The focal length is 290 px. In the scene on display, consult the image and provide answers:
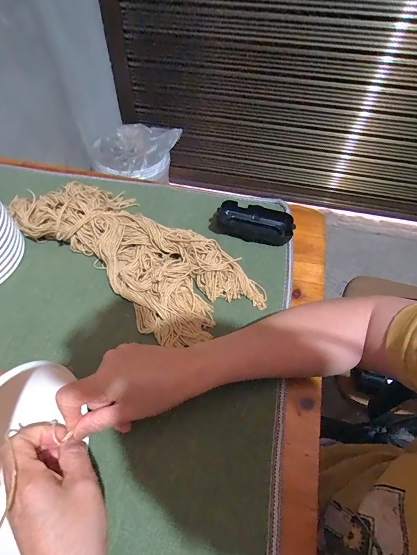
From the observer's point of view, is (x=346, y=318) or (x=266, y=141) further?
(x=266, y=141)

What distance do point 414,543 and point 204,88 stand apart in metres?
1.56

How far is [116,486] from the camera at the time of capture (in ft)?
0.81

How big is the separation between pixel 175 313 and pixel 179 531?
0.701ft

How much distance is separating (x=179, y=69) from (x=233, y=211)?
1.19 m

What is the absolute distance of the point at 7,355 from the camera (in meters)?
0.32

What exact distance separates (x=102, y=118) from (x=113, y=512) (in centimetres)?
140.0

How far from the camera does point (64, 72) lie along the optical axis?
1.08 metres

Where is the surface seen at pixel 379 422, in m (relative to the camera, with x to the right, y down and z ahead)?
(0.322, 0.276, 0.533)

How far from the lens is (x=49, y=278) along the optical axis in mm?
393

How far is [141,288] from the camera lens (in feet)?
1.22

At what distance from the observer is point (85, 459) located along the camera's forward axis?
222 millimetres

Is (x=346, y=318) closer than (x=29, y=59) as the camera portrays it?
Yes

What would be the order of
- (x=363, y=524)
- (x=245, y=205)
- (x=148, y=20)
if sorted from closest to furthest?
(x=363, y=524) → (x=245, y=205) → (x=148, y=20)

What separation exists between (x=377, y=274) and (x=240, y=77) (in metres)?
1.04

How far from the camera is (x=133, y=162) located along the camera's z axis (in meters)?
1.12

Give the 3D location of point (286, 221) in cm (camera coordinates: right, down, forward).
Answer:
(11.5, -8.0, 44.6)

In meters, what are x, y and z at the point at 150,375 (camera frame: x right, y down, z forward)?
(-0.051, 0.087, 0.246)

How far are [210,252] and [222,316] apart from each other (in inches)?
3.46

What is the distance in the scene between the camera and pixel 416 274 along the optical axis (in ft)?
4.37

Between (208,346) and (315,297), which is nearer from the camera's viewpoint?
(208,346)

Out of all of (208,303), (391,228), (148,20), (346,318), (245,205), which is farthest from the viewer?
(391,228)

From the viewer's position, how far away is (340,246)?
145.3cm
